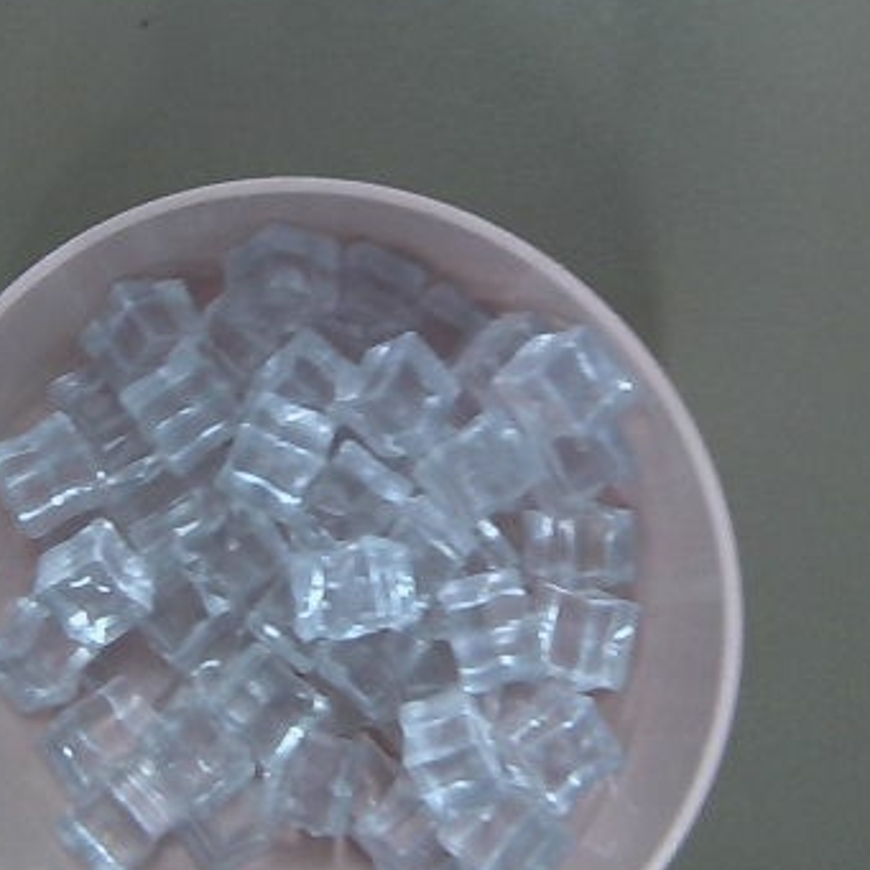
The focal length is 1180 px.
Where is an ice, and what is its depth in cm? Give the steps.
Location: (47, 468)
Opposite edges: (0, 498), (93, 452)
Apparent span = sqrt((93 - 0)^2 + (498 - 452)^2) = 104 px
Real span: about 2.6 cm
Distance = focal length * real span / apparent span = 1180 * 2.6 / 104 = 29.5 cm
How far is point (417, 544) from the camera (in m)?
0.302
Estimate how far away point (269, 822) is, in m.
0.313
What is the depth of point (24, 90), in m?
0.366
